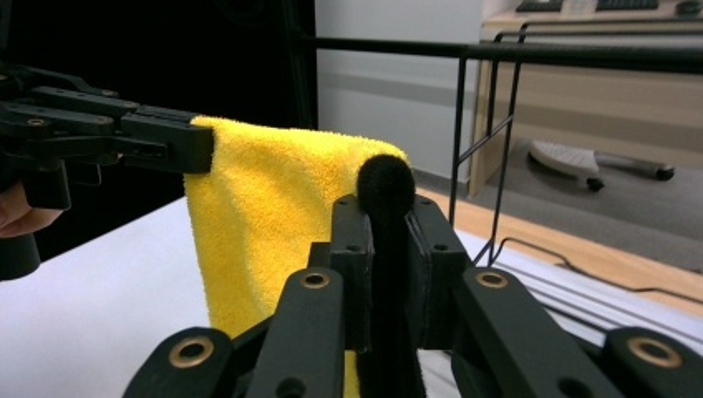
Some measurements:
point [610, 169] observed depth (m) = 1.7
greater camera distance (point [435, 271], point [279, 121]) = point [279, 121]
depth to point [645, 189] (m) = 1.6
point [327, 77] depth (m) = 1.8
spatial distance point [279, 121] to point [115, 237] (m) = 1.4
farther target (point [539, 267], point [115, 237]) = point [115, 237]
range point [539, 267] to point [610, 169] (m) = 1.7
